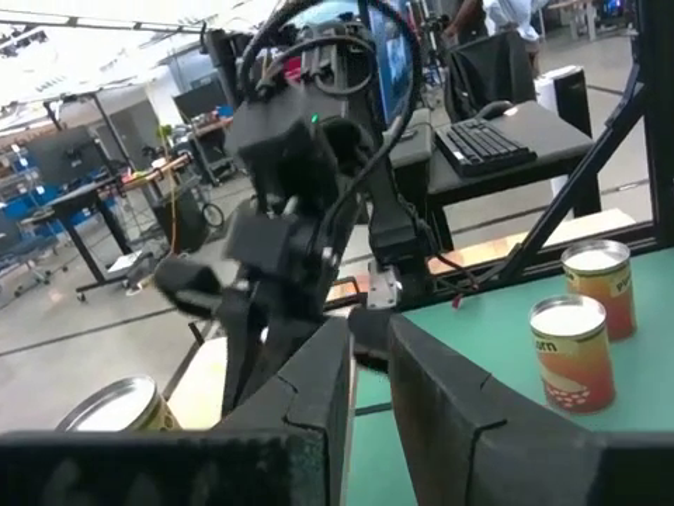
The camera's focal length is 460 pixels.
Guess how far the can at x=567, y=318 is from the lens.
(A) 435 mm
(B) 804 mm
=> A
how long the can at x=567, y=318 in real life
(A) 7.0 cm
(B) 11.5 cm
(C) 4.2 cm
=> B
